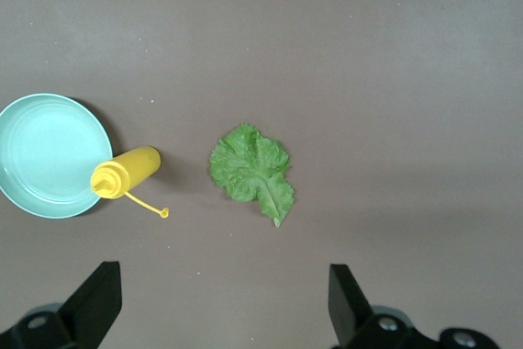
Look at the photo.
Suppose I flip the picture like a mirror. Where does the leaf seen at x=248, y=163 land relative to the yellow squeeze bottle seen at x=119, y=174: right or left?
left

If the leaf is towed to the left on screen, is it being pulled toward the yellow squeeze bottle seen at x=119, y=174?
yes

